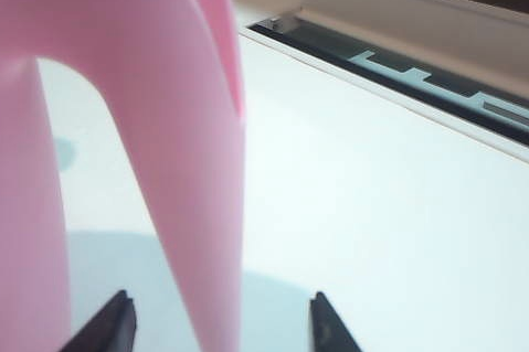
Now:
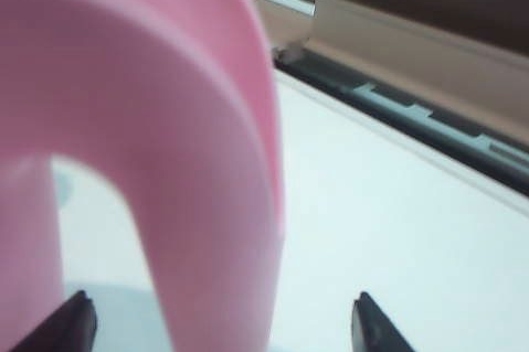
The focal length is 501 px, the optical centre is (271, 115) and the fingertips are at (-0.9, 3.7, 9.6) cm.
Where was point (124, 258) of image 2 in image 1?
[125, 208]
